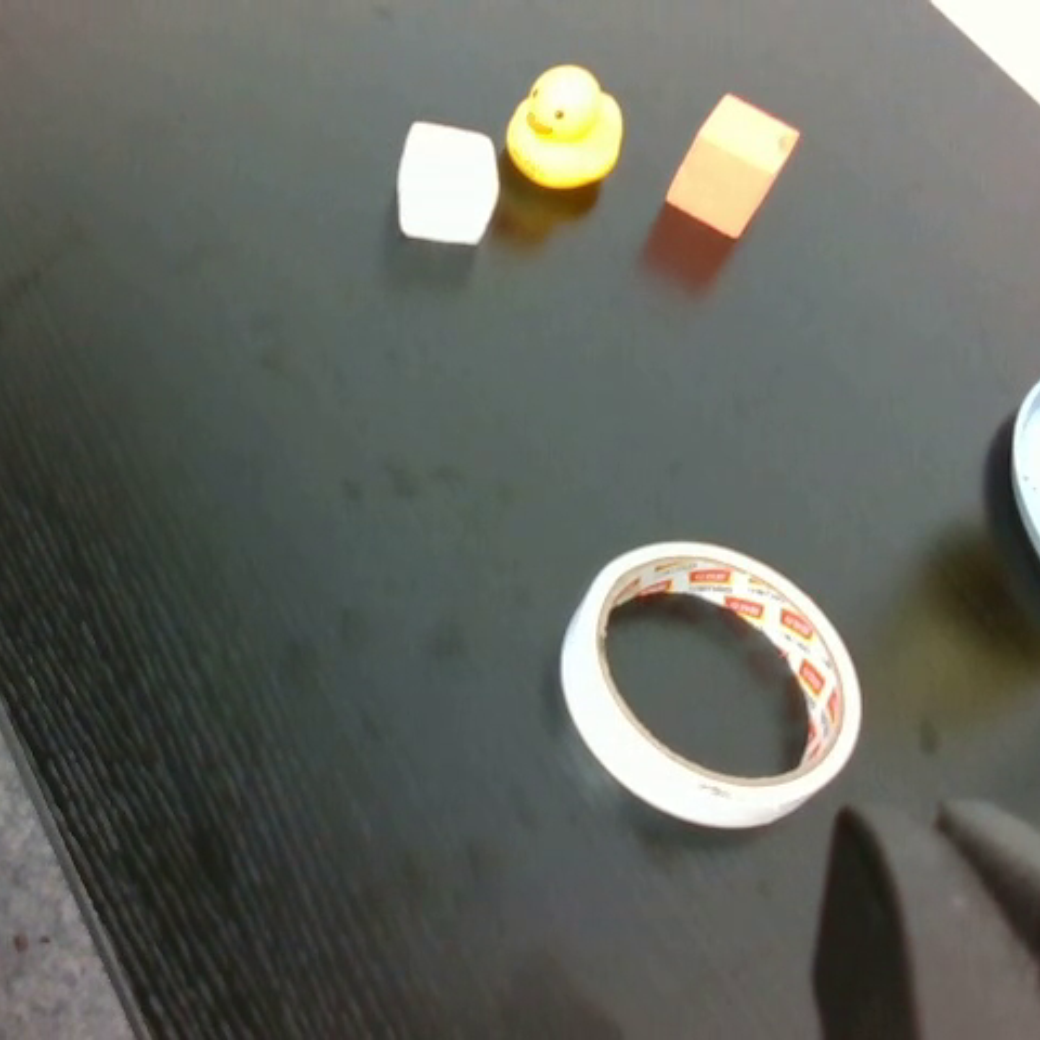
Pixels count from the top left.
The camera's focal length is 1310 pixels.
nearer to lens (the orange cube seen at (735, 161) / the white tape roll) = white tape roll
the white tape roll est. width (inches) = 3.4
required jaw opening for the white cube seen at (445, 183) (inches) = 1.4
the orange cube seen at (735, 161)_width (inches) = 1.3
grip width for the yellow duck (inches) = 1.7
